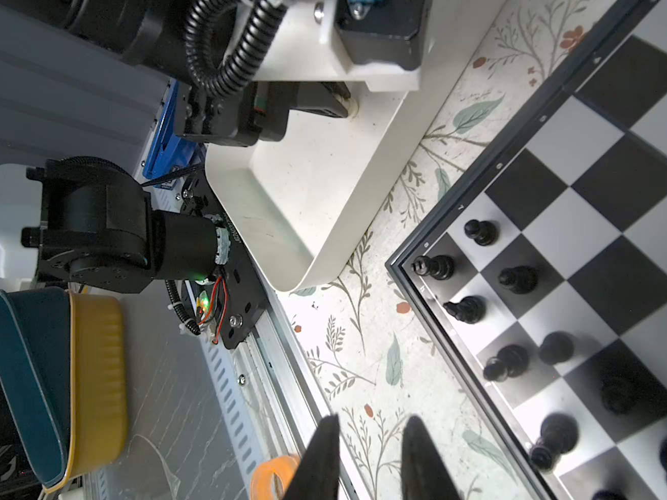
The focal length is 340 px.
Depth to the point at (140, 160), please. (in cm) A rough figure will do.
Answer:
60 cm
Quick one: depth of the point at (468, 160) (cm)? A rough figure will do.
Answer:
20 cm
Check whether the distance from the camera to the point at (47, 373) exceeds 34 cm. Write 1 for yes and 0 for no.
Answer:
1
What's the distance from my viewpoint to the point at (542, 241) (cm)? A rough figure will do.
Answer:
15 cm
